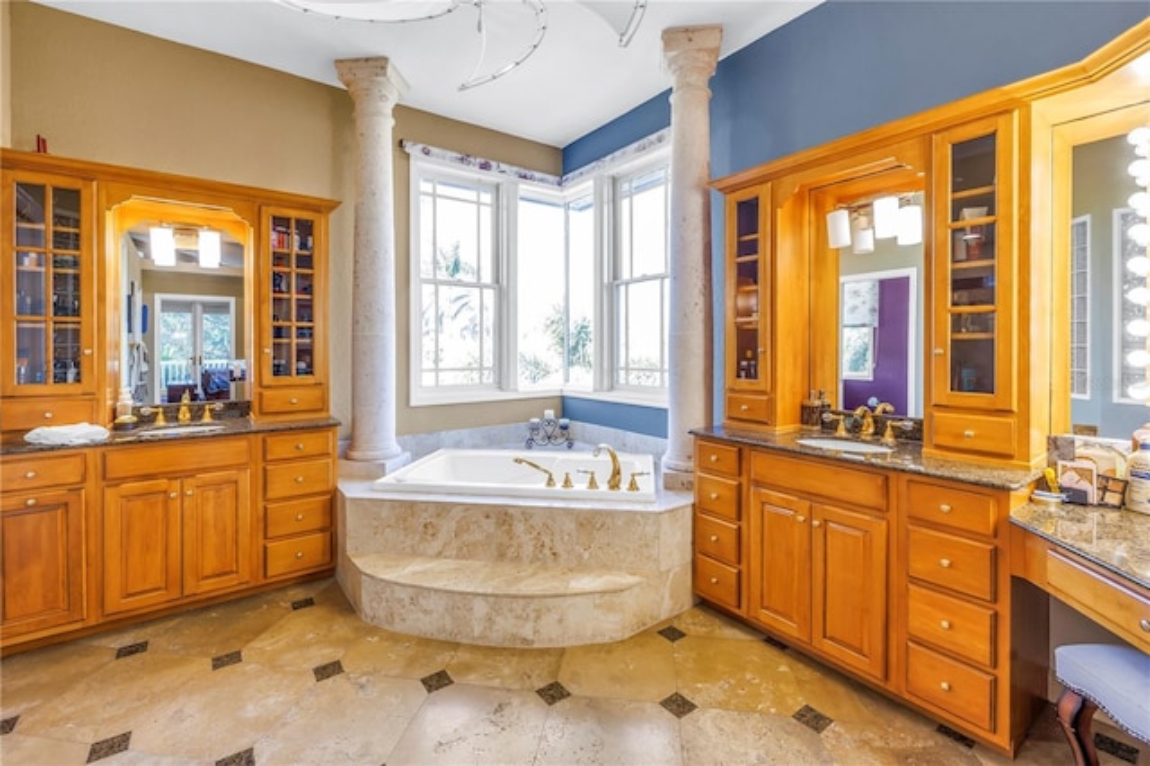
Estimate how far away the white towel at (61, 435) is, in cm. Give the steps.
Opposite edges: (23, 438), (110, 431)
Actual size ≈ 39.3 cm
Apparent size = √((110 - 23)² + (438 - 431)²) = 87 px
Focal length ≈ 530 px
Distance from the camera = focal length × actual size / apparent size = 530 × 39.3 / 87 = 239.4 cm
